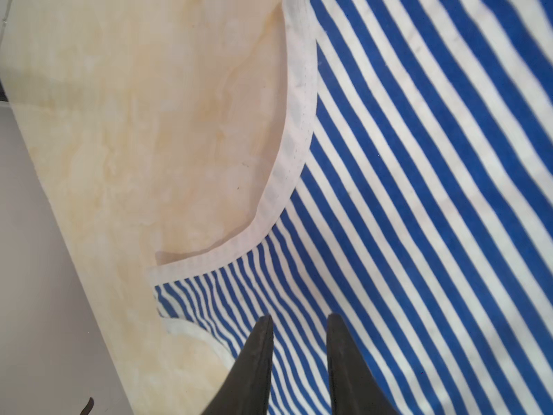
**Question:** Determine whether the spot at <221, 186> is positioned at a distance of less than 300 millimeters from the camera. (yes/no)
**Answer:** yes

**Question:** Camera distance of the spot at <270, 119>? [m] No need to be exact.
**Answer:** 0.12

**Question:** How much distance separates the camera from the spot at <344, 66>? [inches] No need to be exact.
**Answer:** 4

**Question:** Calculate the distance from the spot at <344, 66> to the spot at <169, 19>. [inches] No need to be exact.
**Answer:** 5

